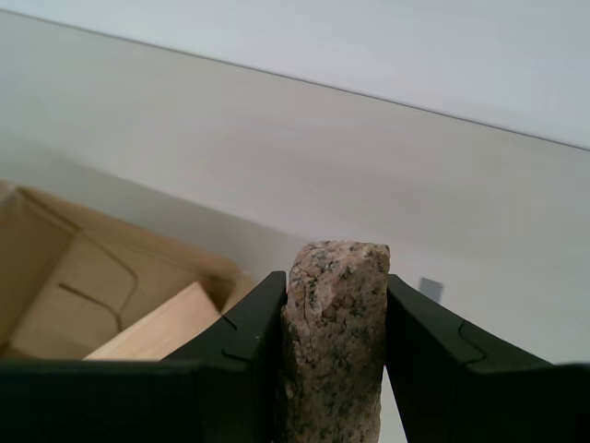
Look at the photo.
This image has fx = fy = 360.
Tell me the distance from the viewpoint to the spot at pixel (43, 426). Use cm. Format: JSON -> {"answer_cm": 3.7}
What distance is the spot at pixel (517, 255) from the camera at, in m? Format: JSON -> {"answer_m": 0.396}
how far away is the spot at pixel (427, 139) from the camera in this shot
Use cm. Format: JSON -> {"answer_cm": 46.1}
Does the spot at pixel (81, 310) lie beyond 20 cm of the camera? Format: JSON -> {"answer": true}
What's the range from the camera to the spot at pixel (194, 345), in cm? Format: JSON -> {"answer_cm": 6.3}
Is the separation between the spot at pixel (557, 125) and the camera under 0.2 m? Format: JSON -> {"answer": false}
